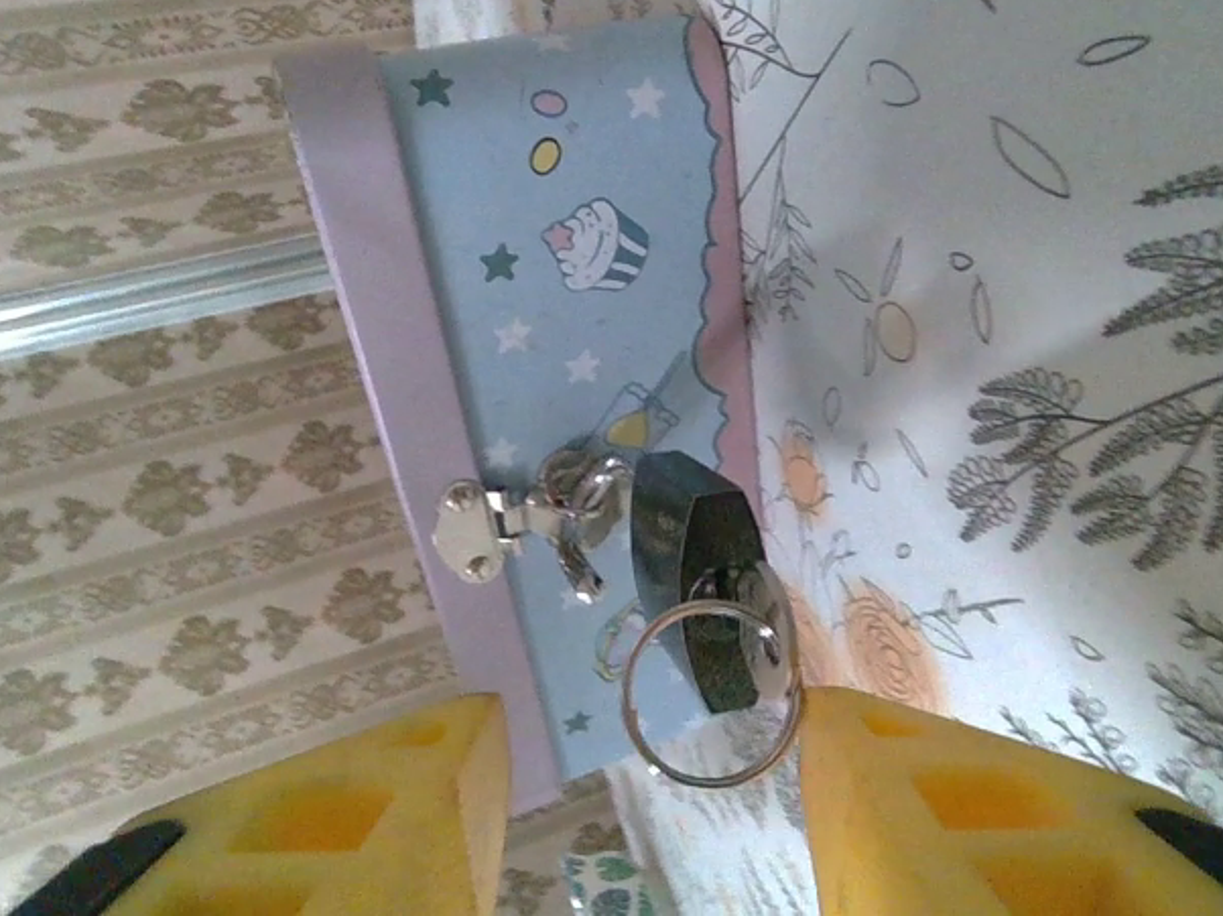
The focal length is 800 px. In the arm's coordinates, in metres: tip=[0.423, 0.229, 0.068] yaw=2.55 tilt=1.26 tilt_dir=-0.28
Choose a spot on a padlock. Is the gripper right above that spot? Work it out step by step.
Padlock: pixel (689, 551)
Going straight down, the gripper lands at: (1021, 600)
Gap right in the picture ~ -0.026 m
Gap up in the picture ~ -0.003 m
Picture right, in the arm's axes = (cos(yaw), sin(yaw)) = (cos(2.55), sin(2.55)) = (-0.830, 0.558)
Picture up, in the arm's axes = (-sin(yaw), cos(yaw)) = (-0.558, -0.830)
Move = gap right * picture right + gap up * picture up = -0.026 * (-0.830, 0.558) + (-0.003) * (-0.558, -0.830) = (0.023, -0.012) m
Goal = tip + move = (0.423, 0.229) + (0.023, -0.012) = (0.446, 0.217) m
Distance to move = sqrt(0.023**2 + (-0.012)**2) = 0.026 m
Lined up (within 0.02 m)? 0.026 >= 0.02, so no
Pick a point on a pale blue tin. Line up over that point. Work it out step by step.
Pale blue tin: pixel (555, 287)
Going straight down, the gripper lands at: (1021, 600)
Gap right in the picture ~ -0.078 m
Gap up in the picture ~ 0.012 m
Picture right, in the arm's axes = (cos(yaw), sin(yaw)) = (cos(2.55), sin(2.55)) = (-0.830, 0.558)
Picture up, in the arm's axes = (-sin(yaw), cos(yaw)) = (-0.558, -0.830)
Move = gap right * picture right + gap up * picture up = -0.078 * (-0.830, 0.558) + 0.012 * (-0.558, -0.830) = (0.058, -0.053) m
Goal = tip + move = (0.423, 0.229) + (0.058, -0.053) = (0.481, 0.176) m
Distance to move = sqrt(0.058**2 + (-0.053)**2) = 0.079 m
Lined up before the move (within 0.02 m)? 0.079 >= 0.02, so no
